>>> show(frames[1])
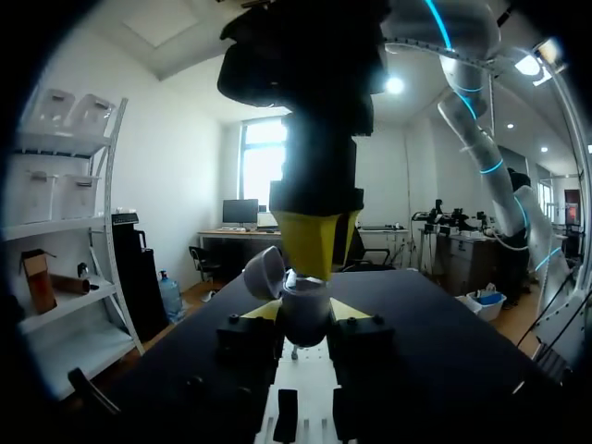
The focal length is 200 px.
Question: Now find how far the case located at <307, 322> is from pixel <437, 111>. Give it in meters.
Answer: 3.01

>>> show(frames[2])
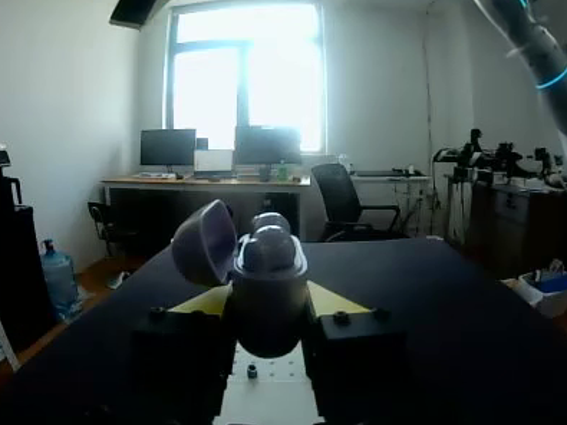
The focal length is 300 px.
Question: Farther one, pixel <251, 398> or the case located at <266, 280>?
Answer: pixel <251, 398>

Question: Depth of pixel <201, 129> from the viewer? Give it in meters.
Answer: 2.68

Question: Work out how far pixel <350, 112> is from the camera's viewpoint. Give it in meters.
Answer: 2.52

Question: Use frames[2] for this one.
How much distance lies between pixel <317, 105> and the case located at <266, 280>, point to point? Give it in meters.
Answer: 2.67

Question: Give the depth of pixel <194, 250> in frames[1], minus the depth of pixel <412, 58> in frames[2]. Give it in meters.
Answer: -0.66

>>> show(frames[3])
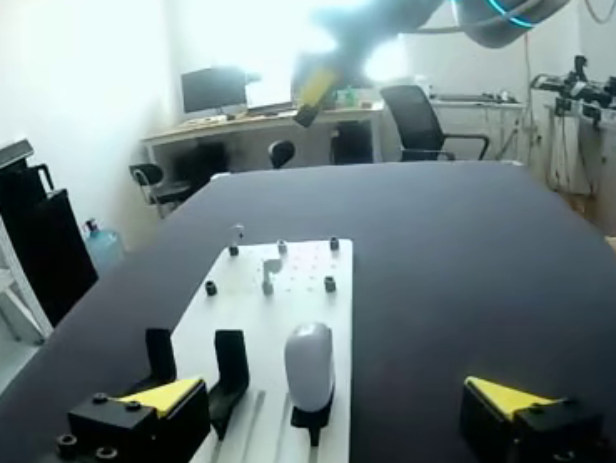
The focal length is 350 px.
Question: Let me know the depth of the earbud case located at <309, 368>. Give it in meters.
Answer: 0.18

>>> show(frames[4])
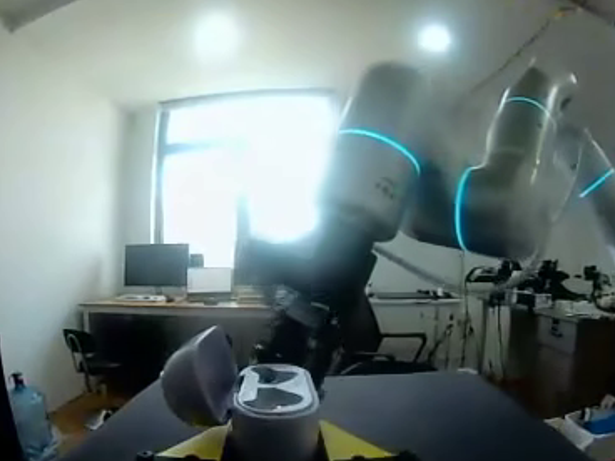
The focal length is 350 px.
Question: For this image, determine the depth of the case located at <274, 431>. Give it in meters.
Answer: 0.08

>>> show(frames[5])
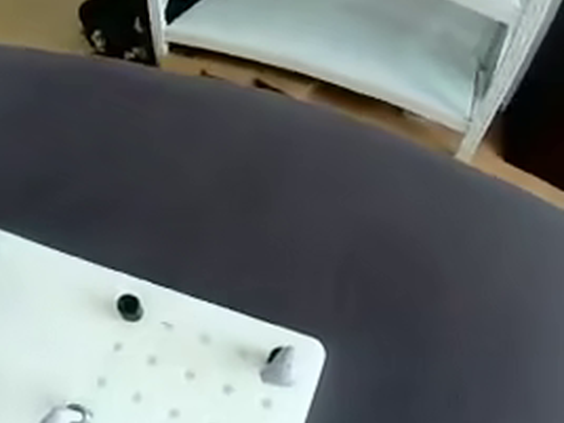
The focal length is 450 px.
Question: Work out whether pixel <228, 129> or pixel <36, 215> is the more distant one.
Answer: pixel <228, 129>

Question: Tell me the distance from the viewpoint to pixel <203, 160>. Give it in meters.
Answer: 0.29

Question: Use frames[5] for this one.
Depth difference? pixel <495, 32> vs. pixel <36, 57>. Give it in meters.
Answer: 1.16

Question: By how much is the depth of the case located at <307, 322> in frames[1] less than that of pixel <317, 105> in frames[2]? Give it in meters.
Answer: 2.47

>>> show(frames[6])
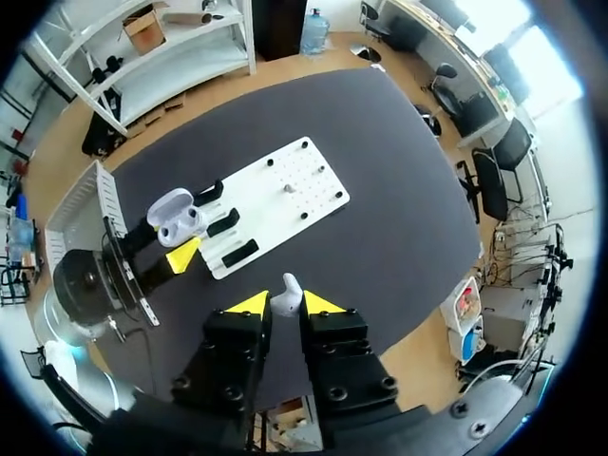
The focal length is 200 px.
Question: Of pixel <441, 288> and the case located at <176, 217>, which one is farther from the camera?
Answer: pixel <441, 288>

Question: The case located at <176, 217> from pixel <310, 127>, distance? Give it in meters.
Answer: 0.34

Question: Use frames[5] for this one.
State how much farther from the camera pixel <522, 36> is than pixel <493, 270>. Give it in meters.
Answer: 0.76

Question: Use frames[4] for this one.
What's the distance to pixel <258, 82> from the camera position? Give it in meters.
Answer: 2.66

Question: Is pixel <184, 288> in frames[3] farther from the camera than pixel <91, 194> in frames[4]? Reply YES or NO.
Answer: NO

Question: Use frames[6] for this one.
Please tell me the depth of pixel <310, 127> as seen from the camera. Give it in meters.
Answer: 0.40

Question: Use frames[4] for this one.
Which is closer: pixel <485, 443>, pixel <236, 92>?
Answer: pixel <485, 443>

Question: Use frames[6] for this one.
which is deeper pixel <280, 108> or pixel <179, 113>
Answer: pixel <179, 113>

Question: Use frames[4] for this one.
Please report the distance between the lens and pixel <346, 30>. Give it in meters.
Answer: 2.02

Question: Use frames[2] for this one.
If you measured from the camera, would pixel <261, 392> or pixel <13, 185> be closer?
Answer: pixel <261, 392>

